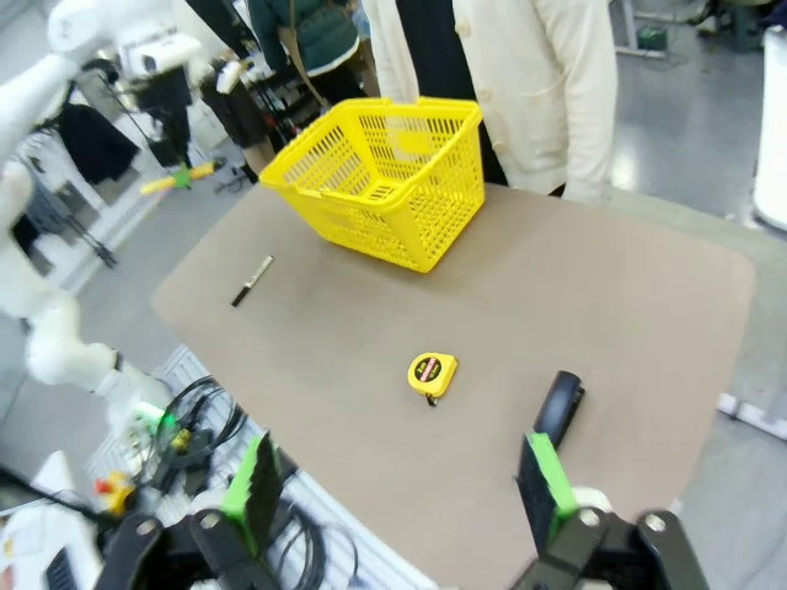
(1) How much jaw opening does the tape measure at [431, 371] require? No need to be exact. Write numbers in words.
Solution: Six centimetres
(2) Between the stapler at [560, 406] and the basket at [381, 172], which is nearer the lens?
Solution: The stapler
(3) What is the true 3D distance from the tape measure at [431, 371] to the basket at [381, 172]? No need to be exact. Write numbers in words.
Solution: Forty-eight centimetres
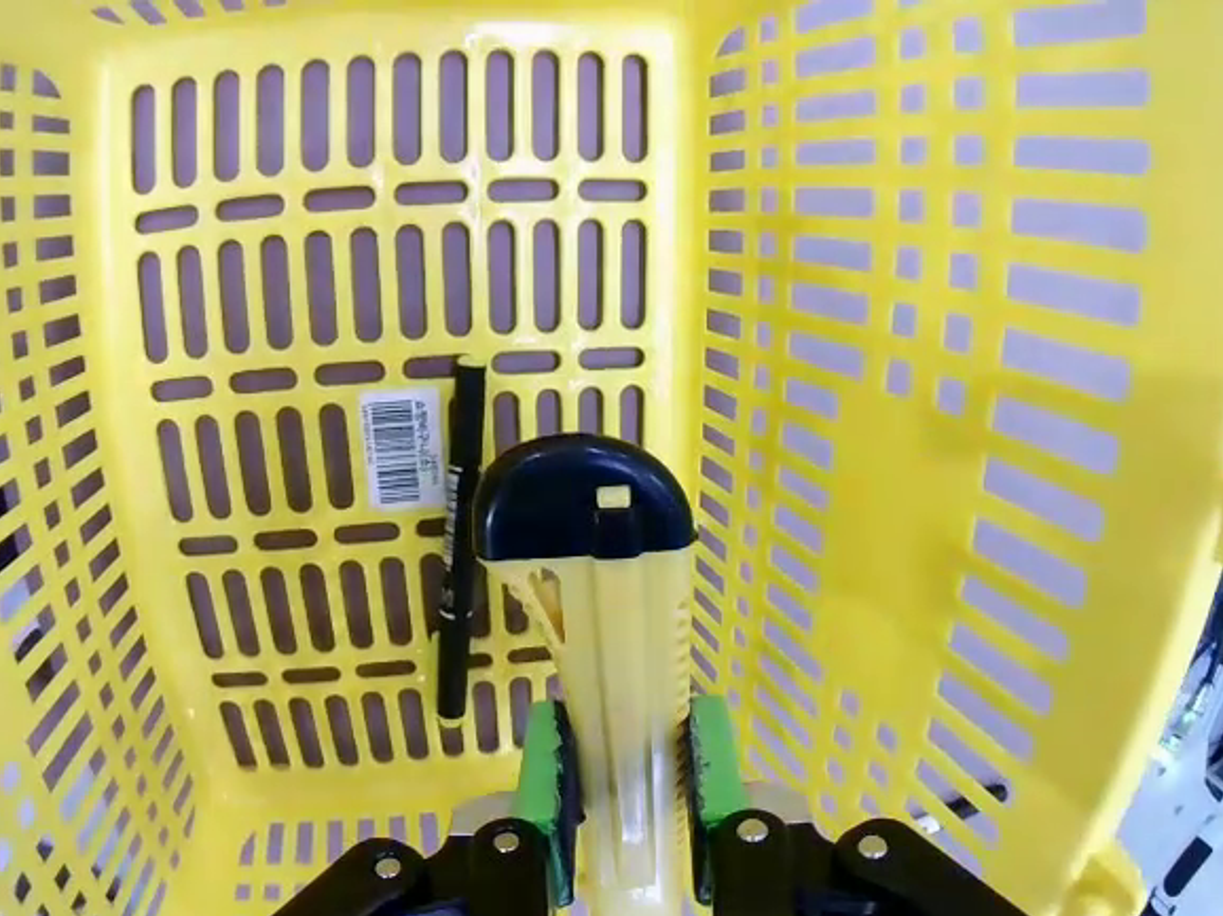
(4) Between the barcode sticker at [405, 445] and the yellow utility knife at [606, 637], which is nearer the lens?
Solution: The yellow utility knife
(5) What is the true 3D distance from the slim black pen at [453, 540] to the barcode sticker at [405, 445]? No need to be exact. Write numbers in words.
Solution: Four centimetres
